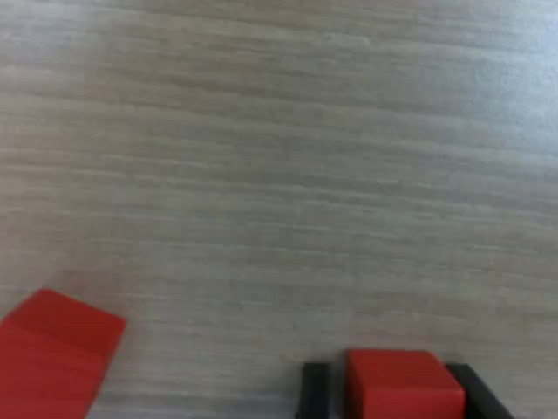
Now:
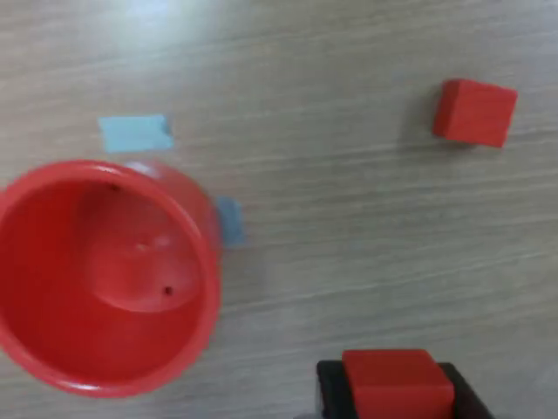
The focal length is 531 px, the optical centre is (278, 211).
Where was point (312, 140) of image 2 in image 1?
out of view
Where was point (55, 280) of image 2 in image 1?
out of view
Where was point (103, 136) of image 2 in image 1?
out of view
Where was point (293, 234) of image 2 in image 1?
out of view
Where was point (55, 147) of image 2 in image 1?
out of view
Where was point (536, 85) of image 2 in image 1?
[191, 322]
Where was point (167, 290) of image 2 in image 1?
out of view
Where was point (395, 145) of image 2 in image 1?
out of view
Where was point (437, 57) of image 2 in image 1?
[28, 246]
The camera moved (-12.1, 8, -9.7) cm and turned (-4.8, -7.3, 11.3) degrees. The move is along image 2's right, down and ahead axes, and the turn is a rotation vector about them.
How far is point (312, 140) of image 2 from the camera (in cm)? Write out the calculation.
In image 1: out of view, so can't triangulate
Depth ≈ 26.2 cm
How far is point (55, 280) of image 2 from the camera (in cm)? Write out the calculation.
In image 1: out of view, so can't triangulate
Depth ≈ 25.2 cm
